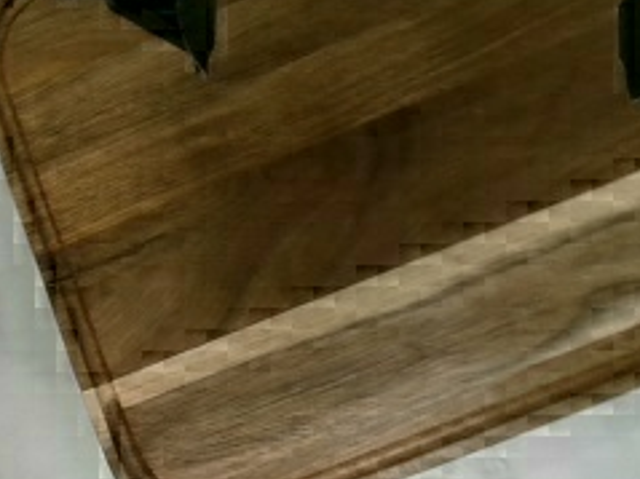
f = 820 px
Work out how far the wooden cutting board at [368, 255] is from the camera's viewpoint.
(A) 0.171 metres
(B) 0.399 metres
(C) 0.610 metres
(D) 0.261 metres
(B)
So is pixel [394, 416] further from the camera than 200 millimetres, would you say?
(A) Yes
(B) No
(A)
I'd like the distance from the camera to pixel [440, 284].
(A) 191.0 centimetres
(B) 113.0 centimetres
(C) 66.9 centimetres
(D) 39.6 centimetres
(D)
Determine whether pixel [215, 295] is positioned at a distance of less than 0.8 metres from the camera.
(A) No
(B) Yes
(B)
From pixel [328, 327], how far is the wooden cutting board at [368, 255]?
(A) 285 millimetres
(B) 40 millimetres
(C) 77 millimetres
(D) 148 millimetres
(B)
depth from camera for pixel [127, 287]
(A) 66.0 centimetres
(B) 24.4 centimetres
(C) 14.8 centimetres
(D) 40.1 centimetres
(D)
